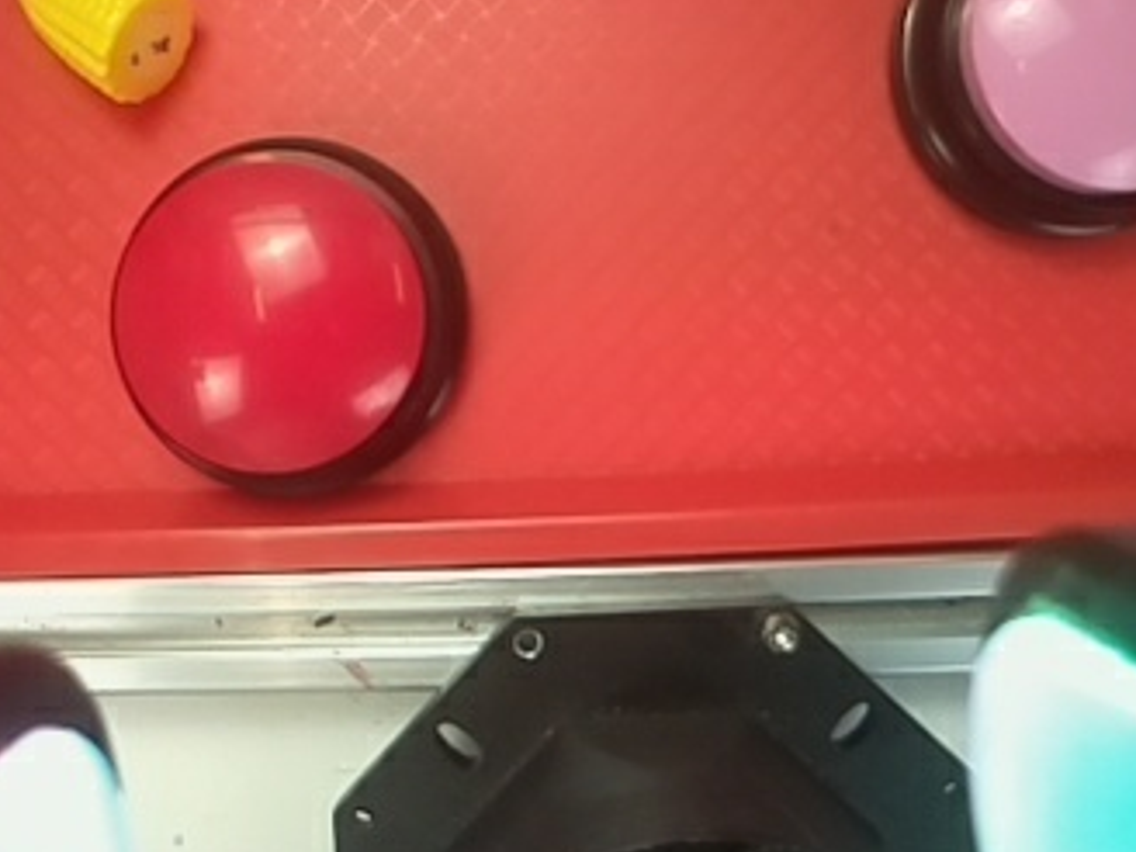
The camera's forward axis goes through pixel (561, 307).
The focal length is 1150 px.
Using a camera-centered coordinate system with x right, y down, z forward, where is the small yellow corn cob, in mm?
(-105, -65, 261)
